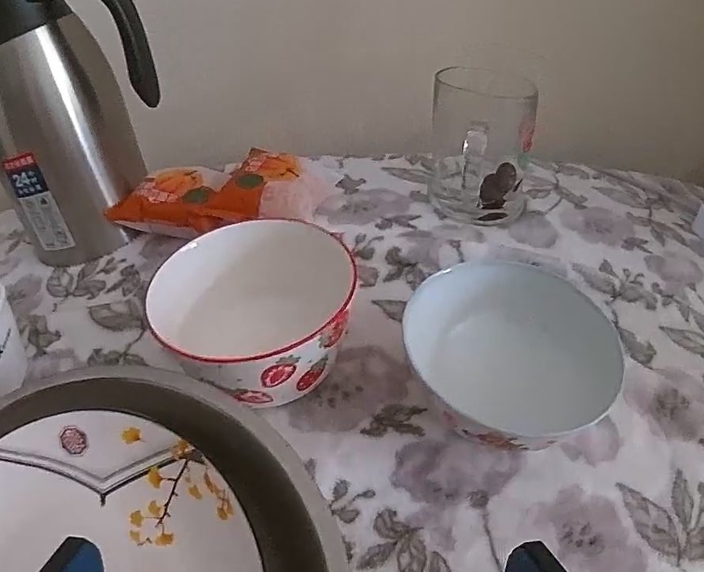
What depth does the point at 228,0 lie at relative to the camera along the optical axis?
0.405m

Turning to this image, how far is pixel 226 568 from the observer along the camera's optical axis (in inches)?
5.85

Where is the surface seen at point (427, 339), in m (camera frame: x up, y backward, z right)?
(-0.027, -0.247, 0.039)

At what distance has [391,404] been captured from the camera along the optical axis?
10.10 inches

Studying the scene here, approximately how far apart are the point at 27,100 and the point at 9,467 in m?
0.273

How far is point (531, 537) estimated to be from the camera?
196 millimetres

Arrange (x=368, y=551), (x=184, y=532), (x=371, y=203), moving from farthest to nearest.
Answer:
1. (x=371, y=203)
2. (x=368, y=551)
3. (x=184, y=532)

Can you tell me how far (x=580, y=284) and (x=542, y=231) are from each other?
0.067m

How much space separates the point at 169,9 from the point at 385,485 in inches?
18.24

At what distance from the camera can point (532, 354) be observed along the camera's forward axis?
0.832ft

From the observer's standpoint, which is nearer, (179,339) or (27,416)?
(27,416)

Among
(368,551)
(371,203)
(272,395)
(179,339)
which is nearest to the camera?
(368,551)

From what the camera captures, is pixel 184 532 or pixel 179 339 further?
pixel 179 339

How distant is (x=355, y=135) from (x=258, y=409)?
34.8 centimetres

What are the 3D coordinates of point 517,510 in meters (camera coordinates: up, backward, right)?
(-0.104, -0.207, 0.084)

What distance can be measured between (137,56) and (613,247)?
0.396 meters

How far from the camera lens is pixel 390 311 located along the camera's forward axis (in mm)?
310

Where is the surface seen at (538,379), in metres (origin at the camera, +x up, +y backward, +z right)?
(-0.046, -0.246, 0.102)

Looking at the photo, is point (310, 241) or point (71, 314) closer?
point (310, 241)

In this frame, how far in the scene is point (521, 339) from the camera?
0.259m

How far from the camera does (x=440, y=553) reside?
0.192 m

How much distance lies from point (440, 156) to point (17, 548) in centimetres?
38.3

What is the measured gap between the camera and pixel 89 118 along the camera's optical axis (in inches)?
12.81
